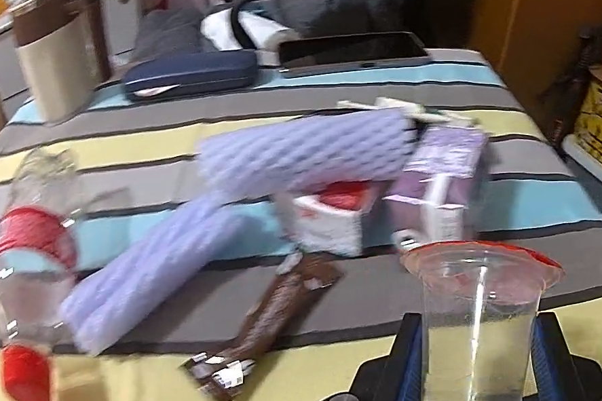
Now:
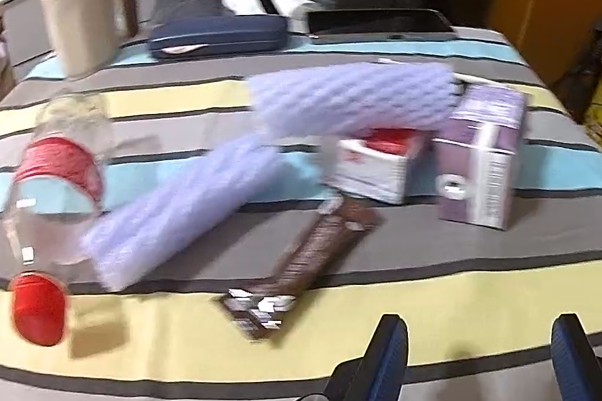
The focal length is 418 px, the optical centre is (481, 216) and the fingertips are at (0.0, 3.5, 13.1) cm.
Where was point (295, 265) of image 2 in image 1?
[256, 328]
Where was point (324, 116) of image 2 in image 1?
[273, 177]
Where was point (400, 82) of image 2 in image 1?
[350, 135]
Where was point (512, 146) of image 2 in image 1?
[465, 197]
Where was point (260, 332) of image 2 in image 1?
[224, 397]
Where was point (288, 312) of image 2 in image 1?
[250, 375]
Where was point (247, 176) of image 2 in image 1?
[208, 237]
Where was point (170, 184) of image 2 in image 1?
[135, 249]
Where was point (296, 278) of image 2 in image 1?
[257, 341]
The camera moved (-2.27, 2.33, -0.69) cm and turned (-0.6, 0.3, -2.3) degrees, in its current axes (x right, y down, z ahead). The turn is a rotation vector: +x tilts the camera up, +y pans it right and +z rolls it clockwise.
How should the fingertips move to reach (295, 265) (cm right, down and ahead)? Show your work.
Same point in image 1: (256, 328)
Lens distortion: too large to triangulate
Depth ~ 17.3 cm
Right of the camera ~ -8.3 cm
Down from the camera ~ 2.2 cm
From the fingertips = (right, down, depth) - fingertips = (-8.3, 2.2, 17.3) - (0.0, 3.5, 13.1) = (-8.3, -1.3, 4.2) cm
Would closing now pinch that exact spot? no
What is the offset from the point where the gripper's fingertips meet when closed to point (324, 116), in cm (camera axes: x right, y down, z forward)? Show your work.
Same point in image 1: (273, 177)
Lens distortion: too large to triangulate
Depth ~ 18.5 cm
Right of the camera ~ -7.5 cm
Down from the camera ~ -4.8 cm
From the fingertips = (right, down, depth) - fingertips = (-7.5, -4.8, 18.5) - (0.0, 3.5, 13.1) = (-7.5, -8.3, 5.4) cm
Would closing now pinch that exact spot? no
